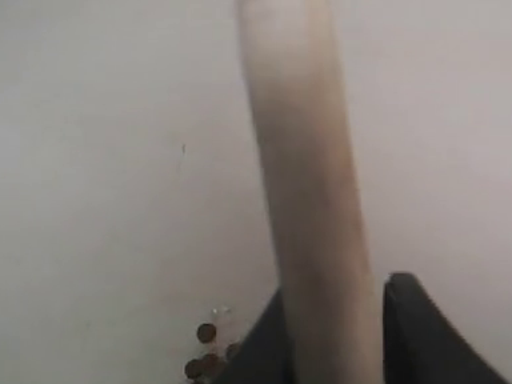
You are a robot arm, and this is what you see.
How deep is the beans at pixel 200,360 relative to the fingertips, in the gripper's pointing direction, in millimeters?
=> Something like 114 mm.
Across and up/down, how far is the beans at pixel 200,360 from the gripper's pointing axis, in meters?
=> It's 0.054 m left and 0.098 m down in the gripper's frame.
